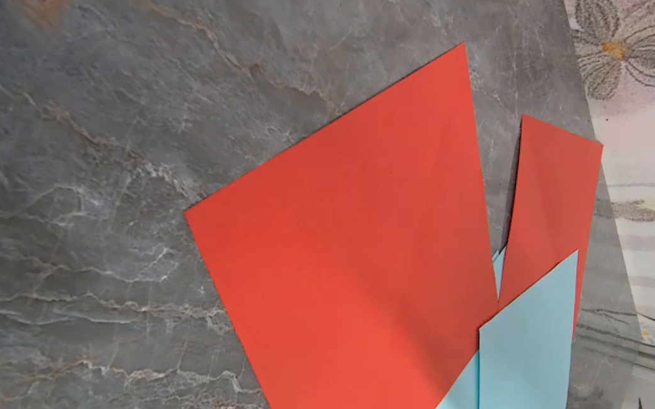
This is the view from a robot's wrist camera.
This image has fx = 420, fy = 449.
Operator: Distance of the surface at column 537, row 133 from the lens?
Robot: 34.4 centimeters.
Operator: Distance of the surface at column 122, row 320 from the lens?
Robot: 13.2 centimeters.
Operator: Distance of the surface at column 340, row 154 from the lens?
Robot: 19.7 centimeters.
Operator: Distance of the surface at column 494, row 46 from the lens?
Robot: 28.6 centimeters.
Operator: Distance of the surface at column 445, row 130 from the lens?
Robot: 25.4 centimeters.
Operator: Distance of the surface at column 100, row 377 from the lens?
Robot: 12.8 centimeters.
